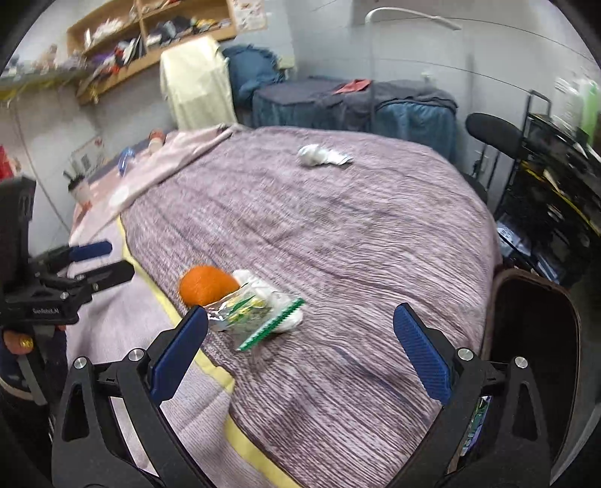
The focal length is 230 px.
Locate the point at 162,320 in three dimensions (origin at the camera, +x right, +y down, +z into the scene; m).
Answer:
(-0.133, 0.074, 0.184)

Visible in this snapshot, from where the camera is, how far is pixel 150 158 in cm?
52.3

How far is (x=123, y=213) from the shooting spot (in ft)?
1.438

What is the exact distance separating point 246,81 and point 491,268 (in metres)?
2.342

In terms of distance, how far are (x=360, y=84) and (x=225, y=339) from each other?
0.933 meters

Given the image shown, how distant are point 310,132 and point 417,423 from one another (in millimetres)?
504

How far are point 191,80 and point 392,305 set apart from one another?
168.5cm

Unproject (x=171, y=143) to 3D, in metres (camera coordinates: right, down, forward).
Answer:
(-0.479, -0.369, 0.699)

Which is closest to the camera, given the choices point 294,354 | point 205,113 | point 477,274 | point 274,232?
point 294,354

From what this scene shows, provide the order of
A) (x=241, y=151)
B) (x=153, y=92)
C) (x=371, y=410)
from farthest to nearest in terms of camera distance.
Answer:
(x=153, y=92), (x=241, y=151), (x=371, y=410)

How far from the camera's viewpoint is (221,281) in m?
0.207

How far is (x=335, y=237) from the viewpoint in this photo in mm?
259

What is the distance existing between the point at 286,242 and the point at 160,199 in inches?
12.93

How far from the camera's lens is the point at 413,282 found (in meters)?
0.176

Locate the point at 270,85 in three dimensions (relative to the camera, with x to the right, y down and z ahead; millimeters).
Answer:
(-302, -1521, 1836)

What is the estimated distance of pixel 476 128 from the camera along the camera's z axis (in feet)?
2.147

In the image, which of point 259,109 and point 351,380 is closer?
point 351,380

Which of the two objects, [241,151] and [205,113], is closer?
[241,151]

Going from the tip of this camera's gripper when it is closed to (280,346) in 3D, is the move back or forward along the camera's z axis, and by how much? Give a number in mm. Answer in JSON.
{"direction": "forward", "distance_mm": 31}

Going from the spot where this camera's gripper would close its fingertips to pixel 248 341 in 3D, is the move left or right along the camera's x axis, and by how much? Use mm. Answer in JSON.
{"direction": "left", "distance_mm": 40}

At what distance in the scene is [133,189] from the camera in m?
0.470

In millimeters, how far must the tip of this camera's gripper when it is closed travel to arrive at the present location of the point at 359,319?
59

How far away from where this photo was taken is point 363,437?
9.9cm

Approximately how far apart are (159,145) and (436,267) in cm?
105.5

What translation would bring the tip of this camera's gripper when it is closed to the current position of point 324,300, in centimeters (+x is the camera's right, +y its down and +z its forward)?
(2.1, 1.9, 9.0)

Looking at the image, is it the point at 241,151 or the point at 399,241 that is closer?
the point at 399,241

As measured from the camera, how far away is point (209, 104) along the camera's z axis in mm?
1257
